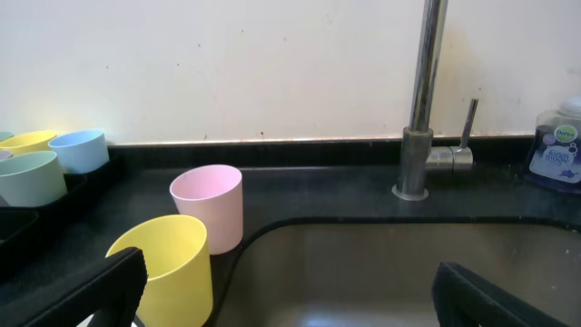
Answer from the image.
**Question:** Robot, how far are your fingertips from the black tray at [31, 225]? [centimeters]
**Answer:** It measures 39.7 cm.

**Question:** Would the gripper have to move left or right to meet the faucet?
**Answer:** My answer: right.

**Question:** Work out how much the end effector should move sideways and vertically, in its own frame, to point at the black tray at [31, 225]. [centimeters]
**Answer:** Go 30.9 cm left and 15.1 cm down.

